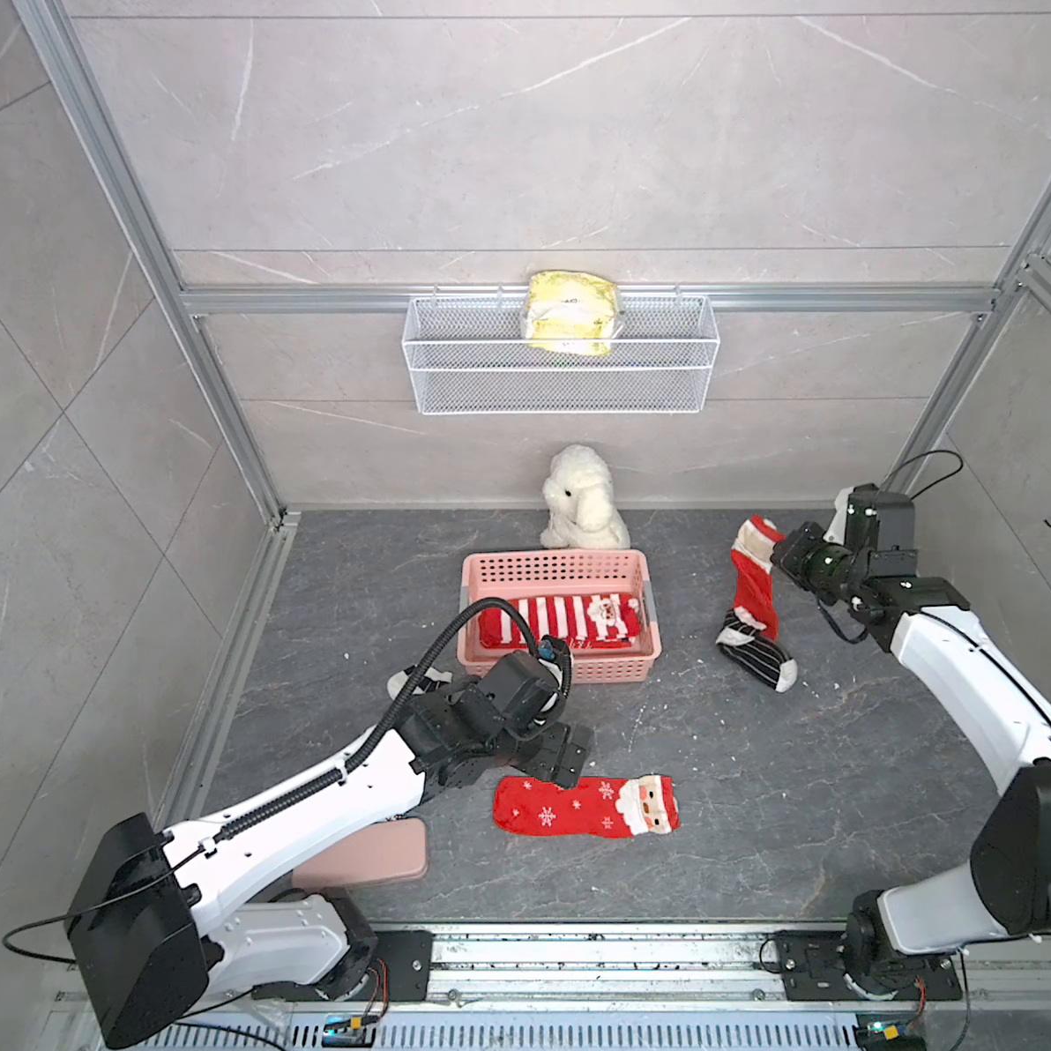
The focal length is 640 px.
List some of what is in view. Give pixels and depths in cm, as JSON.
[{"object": "red white santa sock", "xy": [575, 618], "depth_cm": 102.2}, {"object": "red snowflake sock", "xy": [611, 809], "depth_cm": 85.8}, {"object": "pink case", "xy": [391, 850], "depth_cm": 84.1}, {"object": "pink plastic basket", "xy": [484, 573], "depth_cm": 107.7}, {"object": "black white striped sock", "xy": [399, 682], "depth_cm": 98.5}, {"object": "white plush toy", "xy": [577, 489], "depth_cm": 98.3}]
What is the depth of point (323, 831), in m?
0.476
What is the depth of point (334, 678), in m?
1.007
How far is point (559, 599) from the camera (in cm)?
103.9
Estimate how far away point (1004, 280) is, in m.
0.910
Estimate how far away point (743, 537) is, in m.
0.930
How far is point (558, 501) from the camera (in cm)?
101.7
